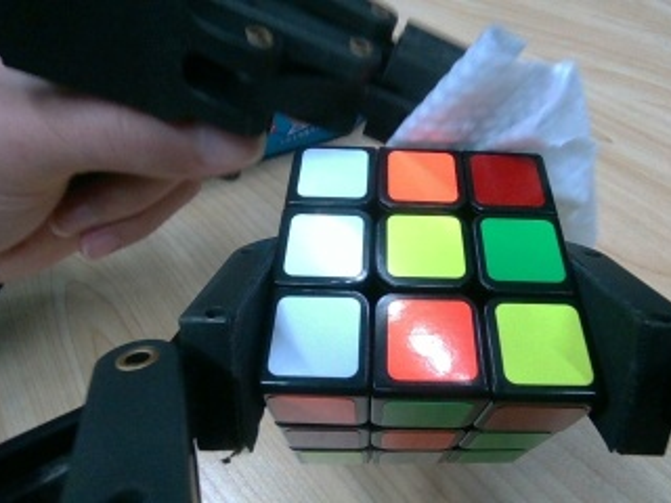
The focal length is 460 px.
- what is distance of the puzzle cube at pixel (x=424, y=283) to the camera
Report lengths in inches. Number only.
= 3.2
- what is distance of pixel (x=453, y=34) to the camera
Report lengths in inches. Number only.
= 13.8
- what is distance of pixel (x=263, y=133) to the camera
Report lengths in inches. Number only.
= 3.9
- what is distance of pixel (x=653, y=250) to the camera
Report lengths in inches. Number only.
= 8.2
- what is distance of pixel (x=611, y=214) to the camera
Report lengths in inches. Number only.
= 8.8
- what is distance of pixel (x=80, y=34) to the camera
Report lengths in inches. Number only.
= 3.4
